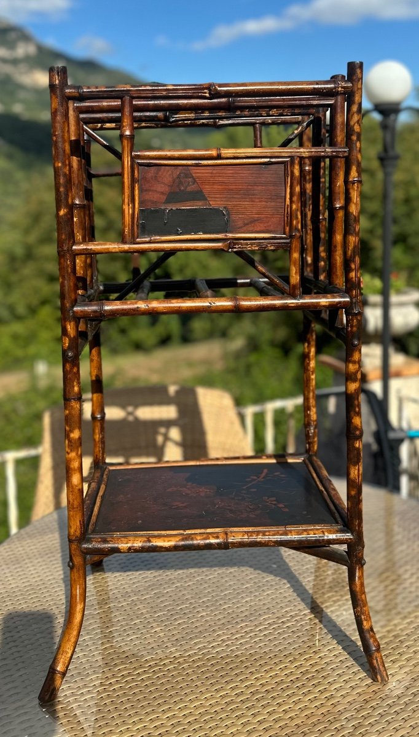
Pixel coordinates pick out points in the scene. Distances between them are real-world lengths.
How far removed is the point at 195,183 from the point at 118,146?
9714 millimetres

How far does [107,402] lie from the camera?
8.43ft

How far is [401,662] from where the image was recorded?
1.34 meters

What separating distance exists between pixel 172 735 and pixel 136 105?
1037mm

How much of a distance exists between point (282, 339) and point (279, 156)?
33.0ft

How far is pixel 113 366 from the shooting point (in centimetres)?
1403

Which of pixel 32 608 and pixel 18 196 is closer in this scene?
pixel 32 608

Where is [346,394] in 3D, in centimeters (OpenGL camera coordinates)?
(25, -5, -126)

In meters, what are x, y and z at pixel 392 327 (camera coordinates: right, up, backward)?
(1.28, 0.29, -4.82)

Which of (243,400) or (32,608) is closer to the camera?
(32,608)

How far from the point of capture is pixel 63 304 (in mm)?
1177

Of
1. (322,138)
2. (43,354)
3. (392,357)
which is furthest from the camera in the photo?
(43,354)

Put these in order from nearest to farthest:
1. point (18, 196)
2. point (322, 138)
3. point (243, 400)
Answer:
point (322, 138), point (243, 400), point (18, 196)

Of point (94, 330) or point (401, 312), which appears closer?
point (94, 330)

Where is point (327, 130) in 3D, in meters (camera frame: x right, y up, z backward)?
(0.26, 0.53, -1.54)

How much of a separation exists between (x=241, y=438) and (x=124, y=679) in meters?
1.39

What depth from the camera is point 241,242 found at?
3.77ft

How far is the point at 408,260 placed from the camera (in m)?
11.1

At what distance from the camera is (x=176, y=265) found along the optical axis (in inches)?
218

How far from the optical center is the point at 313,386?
1.74 meters

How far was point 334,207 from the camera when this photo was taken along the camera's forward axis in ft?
4.17

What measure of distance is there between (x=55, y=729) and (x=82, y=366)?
36.6ft

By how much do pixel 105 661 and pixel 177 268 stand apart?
4.73 metres
